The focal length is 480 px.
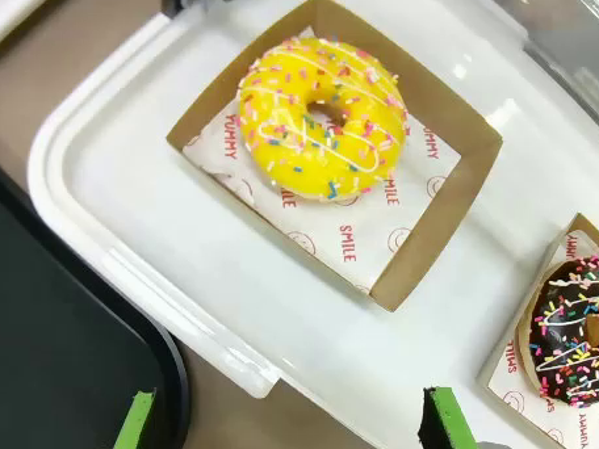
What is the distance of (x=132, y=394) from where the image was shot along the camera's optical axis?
22.7cm

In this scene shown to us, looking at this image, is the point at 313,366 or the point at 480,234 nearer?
the point at 313,366

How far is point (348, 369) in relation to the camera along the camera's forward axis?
0.798 ft

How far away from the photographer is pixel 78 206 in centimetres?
22.5

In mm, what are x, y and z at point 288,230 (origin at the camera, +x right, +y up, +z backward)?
(-6, -3, -251)

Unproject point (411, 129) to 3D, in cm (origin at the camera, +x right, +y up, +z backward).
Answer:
(6.8, 5.8, -28.0)

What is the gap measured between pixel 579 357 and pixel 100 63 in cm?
33.1

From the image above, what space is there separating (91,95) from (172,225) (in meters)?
0.085

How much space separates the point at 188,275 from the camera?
240 millimetres

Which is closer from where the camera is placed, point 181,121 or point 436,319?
point 181,121

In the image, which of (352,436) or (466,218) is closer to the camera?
(352,436)

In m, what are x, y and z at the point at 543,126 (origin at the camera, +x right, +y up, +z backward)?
(0.172, 0.072, -0.304)

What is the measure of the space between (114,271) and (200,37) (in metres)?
0.144

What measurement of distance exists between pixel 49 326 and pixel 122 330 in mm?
42

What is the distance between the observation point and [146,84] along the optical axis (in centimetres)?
25.2

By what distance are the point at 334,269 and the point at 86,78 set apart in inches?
7.31

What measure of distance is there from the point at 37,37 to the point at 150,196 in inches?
5.51

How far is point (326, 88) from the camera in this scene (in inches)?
9.60

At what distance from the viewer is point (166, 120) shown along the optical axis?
0.256 meters

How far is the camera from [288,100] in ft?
0.758

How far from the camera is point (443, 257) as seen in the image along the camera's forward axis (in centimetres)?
26.8
